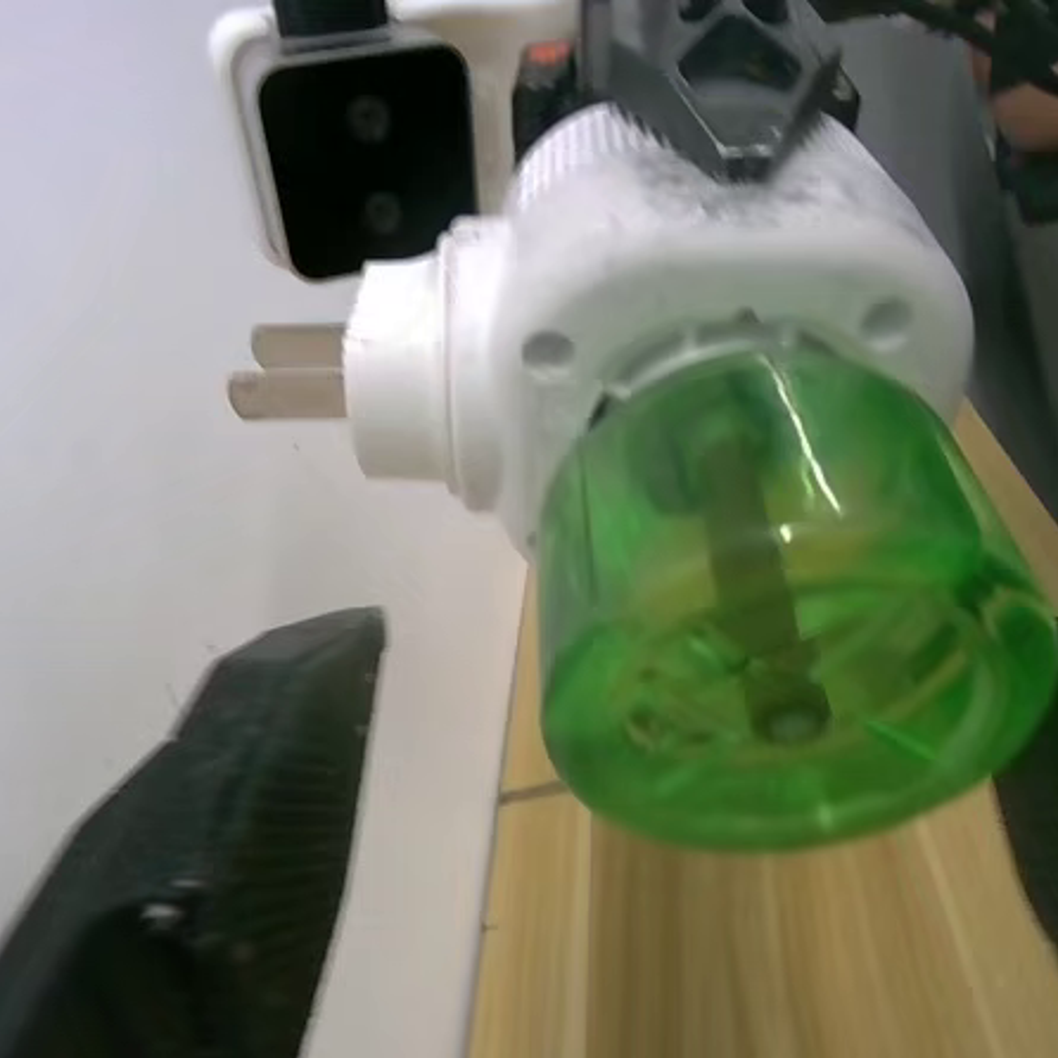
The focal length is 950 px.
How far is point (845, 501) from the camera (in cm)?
8.0
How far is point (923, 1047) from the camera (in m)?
0.300
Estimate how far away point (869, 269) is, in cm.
9.3
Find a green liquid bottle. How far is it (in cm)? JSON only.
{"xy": [848, 594], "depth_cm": 7.5}
